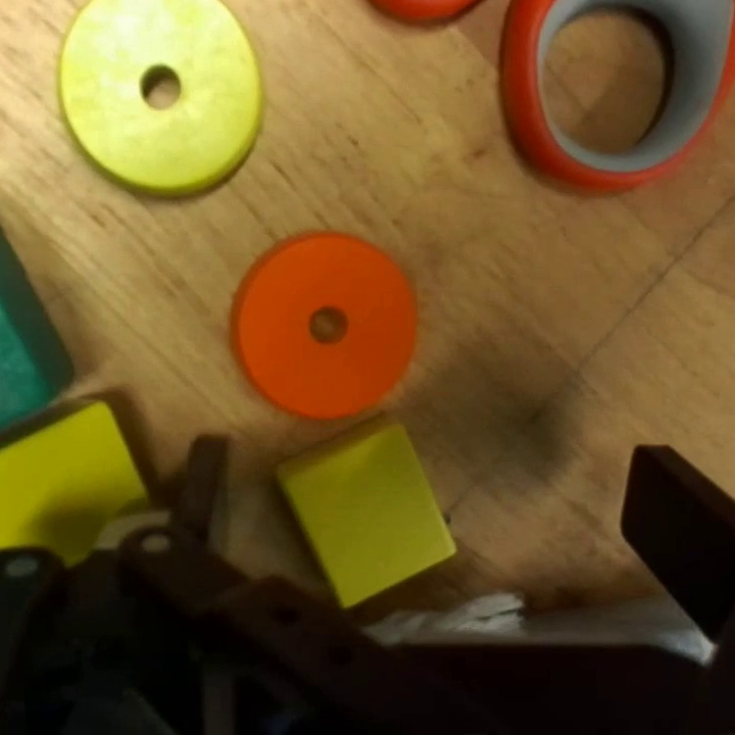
Operator: What gripper opening do I need for the orange disc seen at (324,312)? I need it in cm. Use a full sentence.
Robot: The real width of the orange disc seen at (324,312) is roughly 3.6 cm.
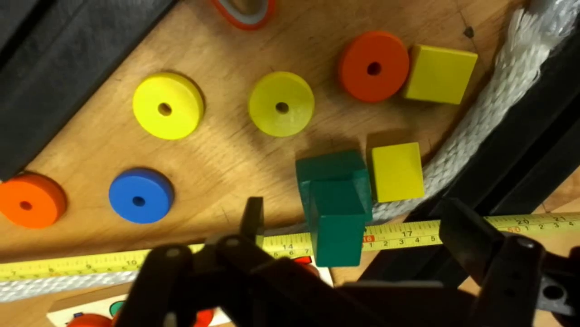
Operator: What gripper opening do I need for the small yellow cube seen at (442,66)? I need it in cm. Use a full sentence.
Robot: The real width of the small yellow cube seen at (442,66) is roughly 3.3 cm.
